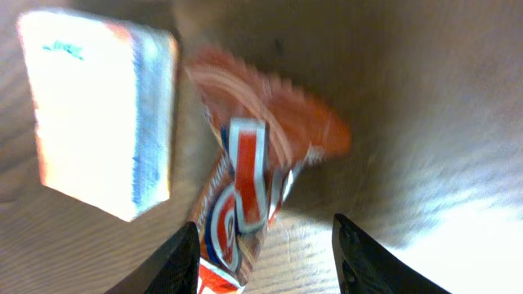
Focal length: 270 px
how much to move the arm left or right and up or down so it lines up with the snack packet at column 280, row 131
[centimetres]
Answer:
right 0.7, up 4.1
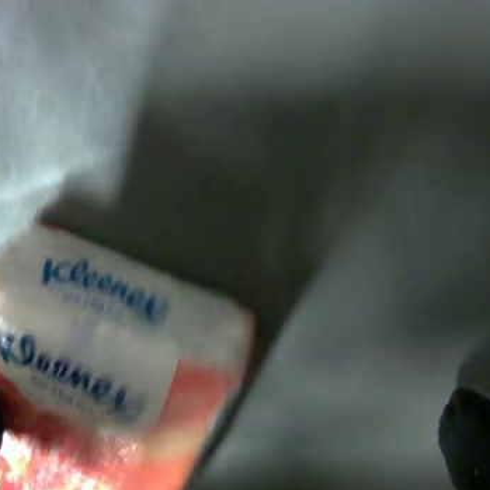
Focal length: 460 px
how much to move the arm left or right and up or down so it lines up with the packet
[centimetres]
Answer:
left 1.9, up 2.2
